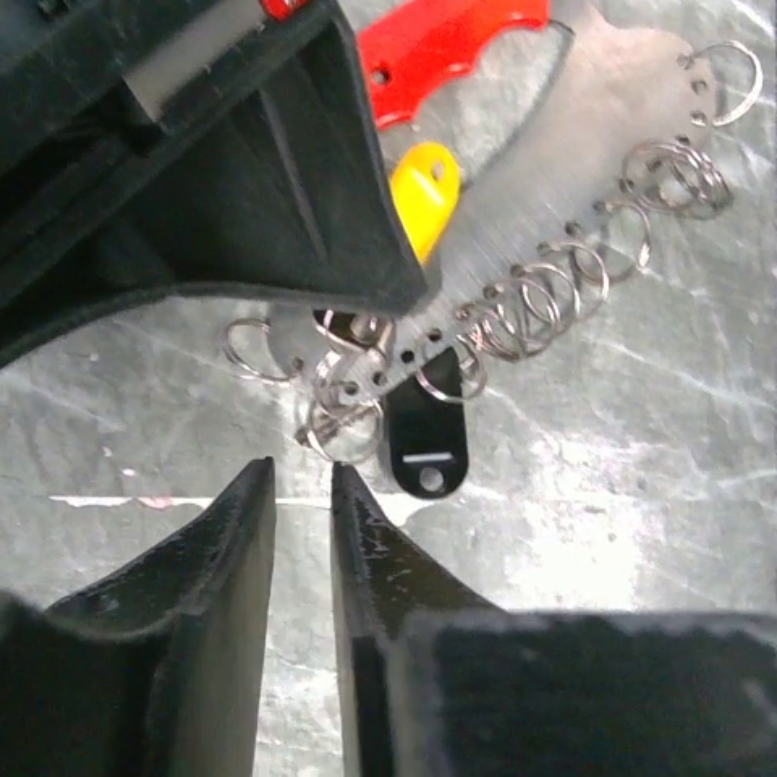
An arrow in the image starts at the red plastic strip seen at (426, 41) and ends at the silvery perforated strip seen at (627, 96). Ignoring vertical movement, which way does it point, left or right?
Right

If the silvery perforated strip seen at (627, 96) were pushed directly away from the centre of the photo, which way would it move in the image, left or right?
Right

